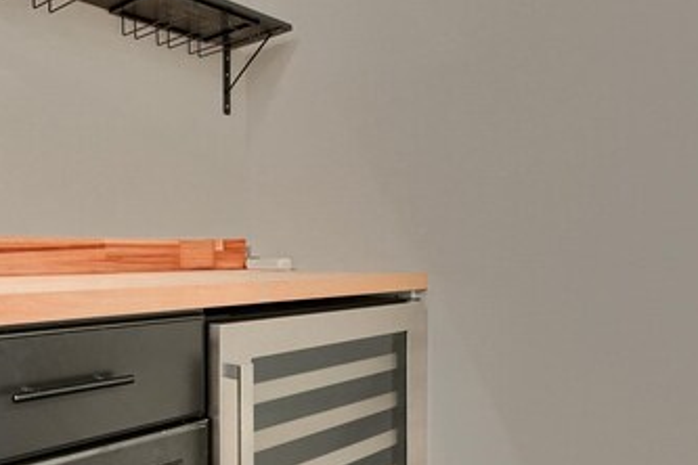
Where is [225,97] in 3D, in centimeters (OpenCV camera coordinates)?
(-34, -38, 185)

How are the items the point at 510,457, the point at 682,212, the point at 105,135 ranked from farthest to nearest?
the point at 105,135 → the point at 510,457 → the point at 682,212

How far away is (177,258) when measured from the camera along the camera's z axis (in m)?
1.62

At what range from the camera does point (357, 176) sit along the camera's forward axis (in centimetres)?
159

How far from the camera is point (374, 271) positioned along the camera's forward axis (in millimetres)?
1531

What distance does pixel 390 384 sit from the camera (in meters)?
1.39

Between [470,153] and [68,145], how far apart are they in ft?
2.94

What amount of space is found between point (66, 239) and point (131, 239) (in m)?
0.18

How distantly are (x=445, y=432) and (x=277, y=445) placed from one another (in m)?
0.43

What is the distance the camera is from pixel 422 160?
1461 mm

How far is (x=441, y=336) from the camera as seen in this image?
141cm

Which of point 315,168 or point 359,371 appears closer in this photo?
point 359,371

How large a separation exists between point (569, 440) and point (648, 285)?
1.10 feet

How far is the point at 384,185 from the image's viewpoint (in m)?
1.53

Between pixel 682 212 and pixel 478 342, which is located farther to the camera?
pixel 478 342

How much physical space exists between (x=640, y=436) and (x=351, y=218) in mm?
804

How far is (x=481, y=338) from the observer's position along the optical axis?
134 centimetres

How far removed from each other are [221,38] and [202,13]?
0.17m

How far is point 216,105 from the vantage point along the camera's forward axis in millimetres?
1834

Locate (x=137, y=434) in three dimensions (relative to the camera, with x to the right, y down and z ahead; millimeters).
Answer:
(-294, 284, 927)

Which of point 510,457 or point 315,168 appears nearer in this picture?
point 510,457

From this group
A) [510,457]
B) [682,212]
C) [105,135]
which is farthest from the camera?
[105,135]

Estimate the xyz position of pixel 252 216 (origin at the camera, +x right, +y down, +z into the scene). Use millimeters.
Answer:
(-268, -43, 1866)
